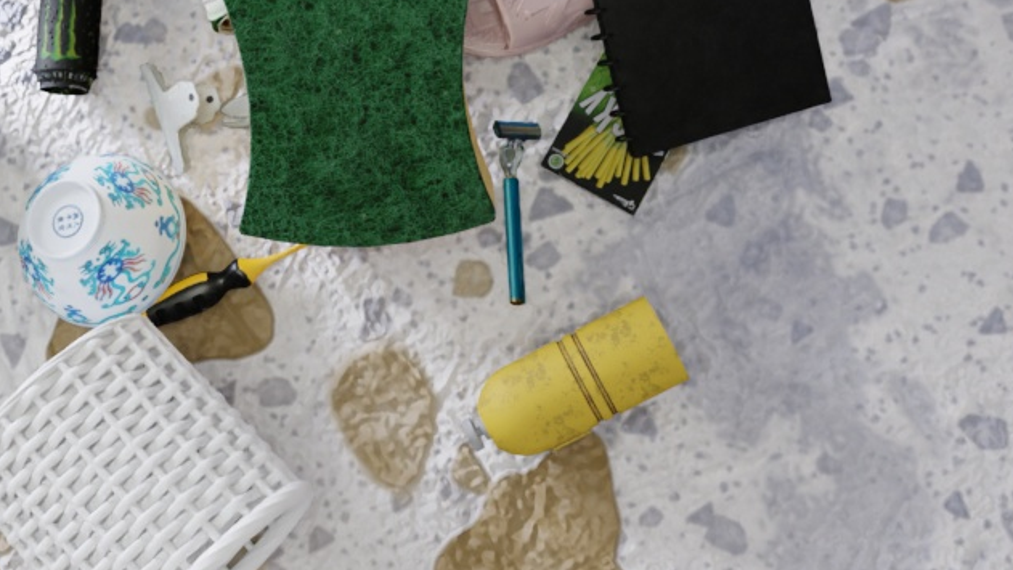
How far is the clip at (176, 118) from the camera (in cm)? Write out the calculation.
Opposite edges: (145, 63), (182, 173)
Real size across the view: about 9.6 cm
Size in the image = sqrt((182 - 145)^2 + (173 - 63)^2) = 116 px
Focal length: about 1470 px
Depth = focal length * real size / size in the image = 1470 * 9.6 / 116 = 121.7 cm
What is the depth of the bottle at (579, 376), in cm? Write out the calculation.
Opposite edges: (473, 441), (669, 336)
Real size across the view: about 16.6 cm
Size in the image = sqrt((669 - 473)^2 + (441 - 336)^2) = 222 px
Depth = focal length * real size / size in the image = 1470 * 16.6 / 222 = 109.9 cm
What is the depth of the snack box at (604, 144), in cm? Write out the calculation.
Opposite edges: (605, 58), (544, 167)
Real size across the view: about 9.7 cm
Size in the image = sqrt((605 - 544)^2 + (167 - 58)^2) = 125 px
Depth = focal length * real size / size in the image = 1470 * 9.7 / 125 = 114.1 cm
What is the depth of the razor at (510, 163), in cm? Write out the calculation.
Opposite edges: (515, 120), (515, 304)
Real size across the view: about 14.4 cm
Size in the image = 304 - 120 = 184 px
Depth = focal length * real size / size in the image = 1470 * 14.4 / 184 = 115.0 cm
